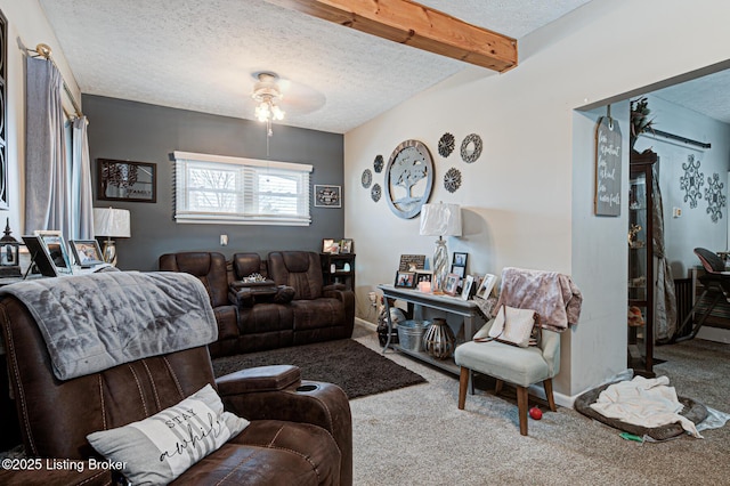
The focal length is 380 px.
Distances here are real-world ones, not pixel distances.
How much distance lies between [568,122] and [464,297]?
1.51 meters

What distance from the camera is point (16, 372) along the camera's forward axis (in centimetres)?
118

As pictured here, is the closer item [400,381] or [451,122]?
[400,381]

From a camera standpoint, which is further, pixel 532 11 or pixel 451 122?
pixel 451 122

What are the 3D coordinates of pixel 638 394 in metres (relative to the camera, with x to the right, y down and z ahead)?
(1.93, 1.07, 2.70)

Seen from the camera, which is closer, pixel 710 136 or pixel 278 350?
pixel 278 350

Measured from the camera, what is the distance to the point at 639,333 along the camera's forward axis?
3.34 meters

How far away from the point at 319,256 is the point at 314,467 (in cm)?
402

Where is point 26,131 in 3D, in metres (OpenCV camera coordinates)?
(-1.92, -0.63, 2.17)

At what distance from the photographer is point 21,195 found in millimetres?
2168

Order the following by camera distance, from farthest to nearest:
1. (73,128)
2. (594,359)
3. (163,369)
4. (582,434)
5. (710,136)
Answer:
(710,136), (73,128), (594,359), (582,434), (163,369)

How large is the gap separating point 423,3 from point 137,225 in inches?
153

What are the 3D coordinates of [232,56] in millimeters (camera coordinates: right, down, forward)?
(-1149, -1612, 3303)

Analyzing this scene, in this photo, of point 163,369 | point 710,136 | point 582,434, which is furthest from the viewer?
point 710,136

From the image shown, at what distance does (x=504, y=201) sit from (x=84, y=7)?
3399 mm

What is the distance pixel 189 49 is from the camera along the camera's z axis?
3.19 metres

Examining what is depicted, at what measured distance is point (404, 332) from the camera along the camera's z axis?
3.73 metres

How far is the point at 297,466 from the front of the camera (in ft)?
4.08

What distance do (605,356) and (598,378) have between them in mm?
177

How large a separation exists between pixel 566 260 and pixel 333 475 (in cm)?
216

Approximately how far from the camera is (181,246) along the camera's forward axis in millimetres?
4734

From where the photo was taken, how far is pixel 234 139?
16.4ft

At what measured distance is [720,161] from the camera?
504 centimetres
